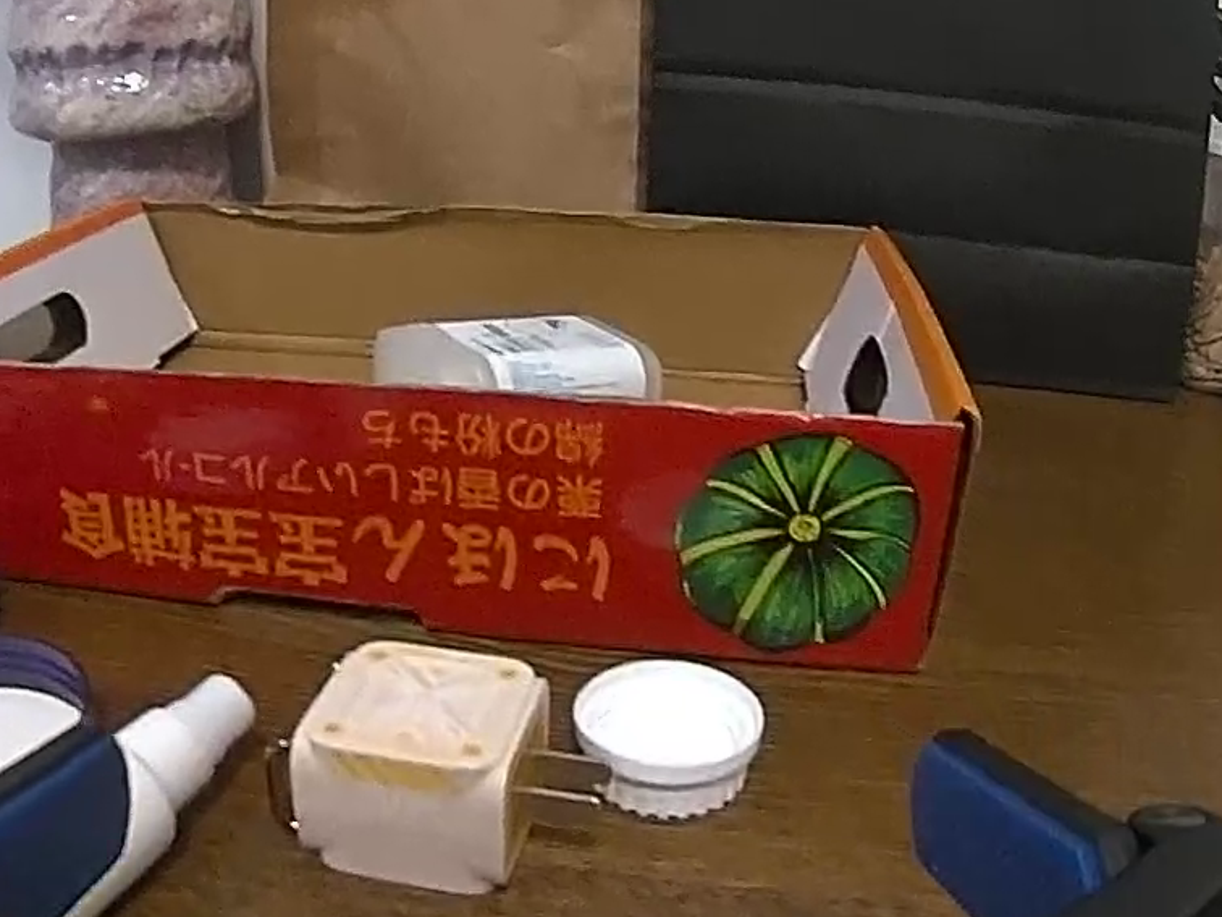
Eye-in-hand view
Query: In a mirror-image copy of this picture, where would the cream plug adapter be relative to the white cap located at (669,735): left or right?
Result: right
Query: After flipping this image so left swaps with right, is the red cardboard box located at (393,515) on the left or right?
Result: right
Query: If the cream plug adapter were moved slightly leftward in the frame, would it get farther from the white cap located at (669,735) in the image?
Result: yes
